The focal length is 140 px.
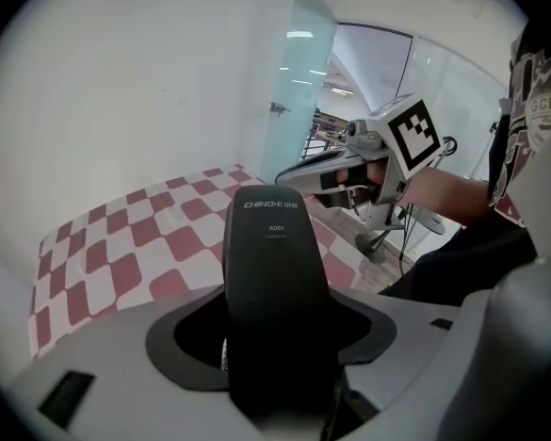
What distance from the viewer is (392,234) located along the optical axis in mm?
1612

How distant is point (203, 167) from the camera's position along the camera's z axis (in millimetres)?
1023

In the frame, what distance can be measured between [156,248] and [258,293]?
11.31 inches

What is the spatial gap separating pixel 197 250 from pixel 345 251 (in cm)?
34.9

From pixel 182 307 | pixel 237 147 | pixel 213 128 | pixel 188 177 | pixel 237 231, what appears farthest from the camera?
pixel 237 147

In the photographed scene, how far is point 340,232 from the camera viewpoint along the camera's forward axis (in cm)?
159.2

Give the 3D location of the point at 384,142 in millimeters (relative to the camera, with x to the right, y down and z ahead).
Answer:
(107, -75, 108)

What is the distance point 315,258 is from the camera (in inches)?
3.88

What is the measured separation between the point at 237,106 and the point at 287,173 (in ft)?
3.740

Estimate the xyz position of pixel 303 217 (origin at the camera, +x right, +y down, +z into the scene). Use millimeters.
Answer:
(22, -3, 110)

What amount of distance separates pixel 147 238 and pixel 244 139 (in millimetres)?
1166

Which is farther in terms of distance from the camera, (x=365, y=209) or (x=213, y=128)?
(x=213, y=128)

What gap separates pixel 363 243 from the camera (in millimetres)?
1510

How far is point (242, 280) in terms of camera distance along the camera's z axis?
86 millimetres

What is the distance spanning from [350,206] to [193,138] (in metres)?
1.078

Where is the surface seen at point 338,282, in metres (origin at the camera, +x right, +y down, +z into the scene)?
(0.134, 0.132, 0.277)

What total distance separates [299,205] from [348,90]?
5482 mm

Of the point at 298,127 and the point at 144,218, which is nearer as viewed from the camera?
the point at 144,218

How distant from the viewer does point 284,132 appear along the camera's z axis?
135.9 centimetres

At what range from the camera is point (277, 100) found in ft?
3.358

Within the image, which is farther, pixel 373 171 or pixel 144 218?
pixel 144 218

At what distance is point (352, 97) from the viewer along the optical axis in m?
3.215

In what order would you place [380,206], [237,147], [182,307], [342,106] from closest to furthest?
[182,307], [380,206], [237,147], [342,106]
